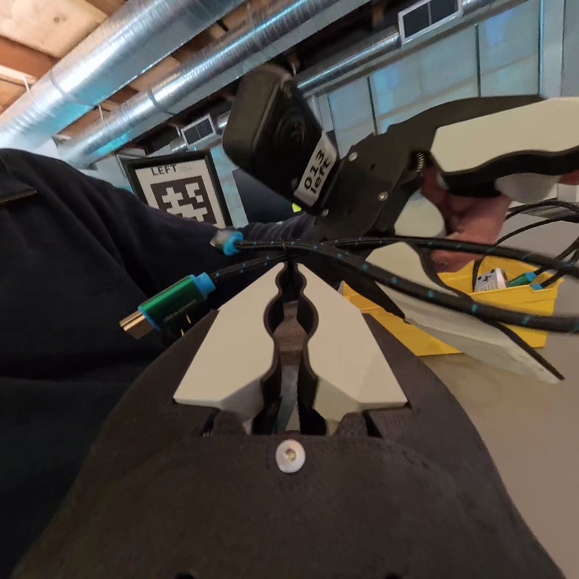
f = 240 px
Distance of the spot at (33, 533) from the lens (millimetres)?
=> 179 mm
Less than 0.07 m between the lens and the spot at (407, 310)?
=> nope
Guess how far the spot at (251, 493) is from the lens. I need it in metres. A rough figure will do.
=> 0.04 m
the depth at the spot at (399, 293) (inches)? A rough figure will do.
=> 5 in
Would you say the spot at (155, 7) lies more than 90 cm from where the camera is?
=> yep
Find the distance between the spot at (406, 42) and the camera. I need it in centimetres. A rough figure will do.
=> 319 cm
